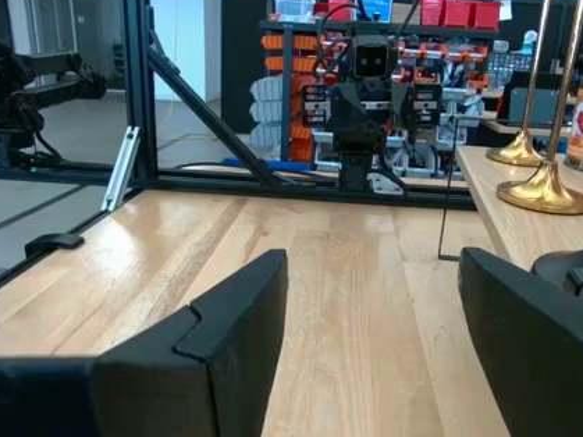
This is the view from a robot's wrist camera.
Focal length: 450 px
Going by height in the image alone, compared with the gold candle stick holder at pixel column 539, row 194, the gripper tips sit lower.
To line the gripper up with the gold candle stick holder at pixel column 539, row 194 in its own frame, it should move 141 millimetres right and 62 millimetres down.
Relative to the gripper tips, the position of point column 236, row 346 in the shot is lower.
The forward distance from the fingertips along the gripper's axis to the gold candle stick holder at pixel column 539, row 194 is 210 millimetres.
